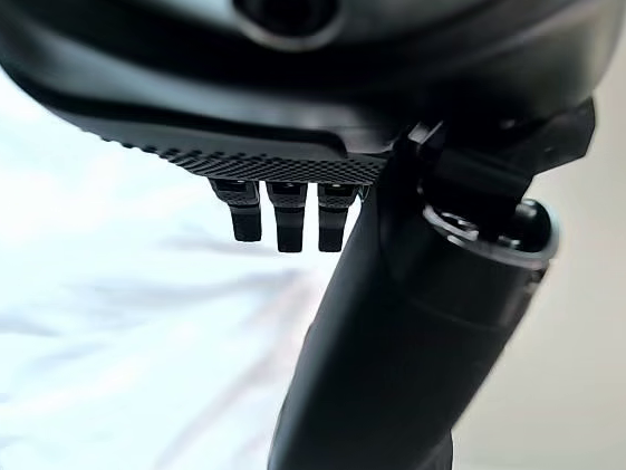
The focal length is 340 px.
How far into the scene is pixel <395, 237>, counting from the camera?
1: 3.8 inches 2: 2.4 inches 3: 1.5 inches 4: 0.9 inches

2

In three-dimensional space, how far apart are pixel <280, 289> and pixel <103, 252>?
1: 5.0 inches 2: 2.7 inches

1

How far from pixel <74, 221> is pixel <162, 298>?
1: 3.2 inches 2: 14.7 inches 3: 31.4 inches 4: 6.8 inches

1

